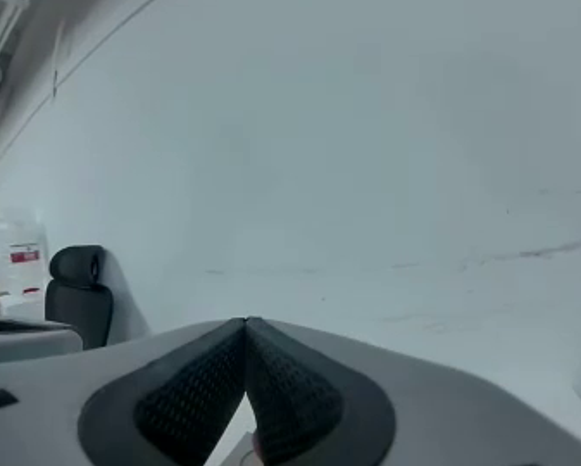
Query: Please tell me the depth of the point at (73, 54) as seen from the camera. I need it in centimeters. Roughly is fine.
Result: 103 cm
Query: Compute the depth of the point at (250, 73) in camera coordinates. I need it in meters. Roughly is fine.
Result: 0.63 m
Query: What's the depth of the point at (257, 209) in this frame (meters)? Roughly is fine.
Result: 0.65 m
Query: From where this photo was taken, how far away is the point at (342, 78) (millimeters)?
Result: 551 mm
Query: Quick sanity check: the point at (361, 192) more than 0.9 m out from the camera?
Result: no
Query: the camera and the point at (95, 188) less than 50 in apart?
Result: yes
